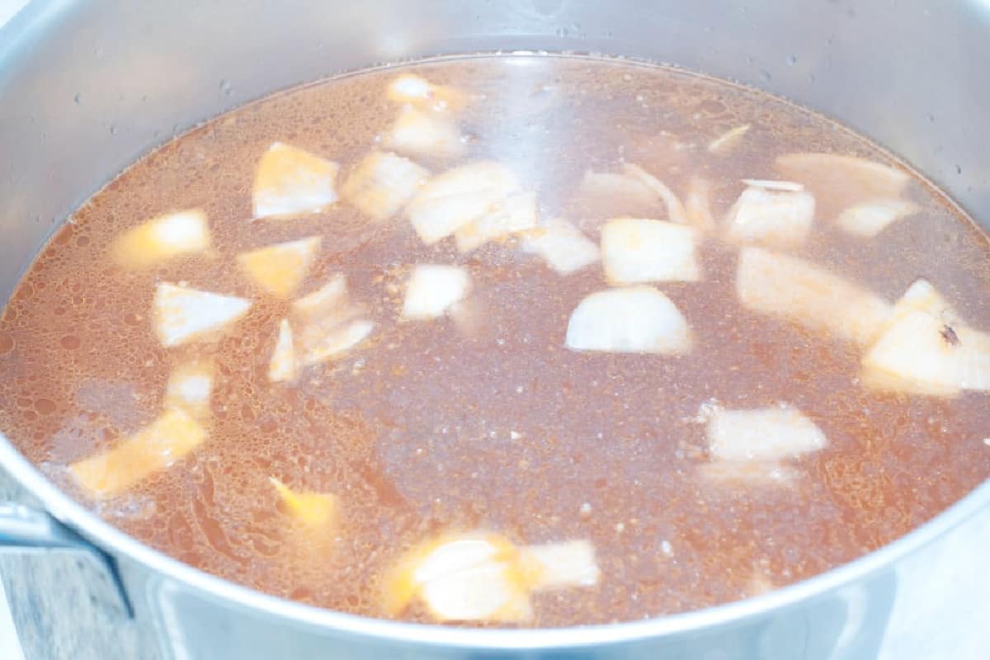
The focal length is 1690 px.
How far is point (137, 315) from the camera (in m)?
0.436
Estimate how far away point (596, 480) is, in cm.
38.8
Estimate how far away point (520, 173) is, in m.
0.481
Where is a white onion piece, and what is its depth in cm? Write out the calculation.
Position in the image: (808, 295)
Edge pixels: (737, 269), (882, 325)
Size in pixels = sqrt((882 - 737)^2 + (325 - 269)^2) = 155 px
Physical size: about 4.0 cm
Distance = focal length * physical size / size in pixels = 1690 * 4.0 / 155 = 43.6 cm
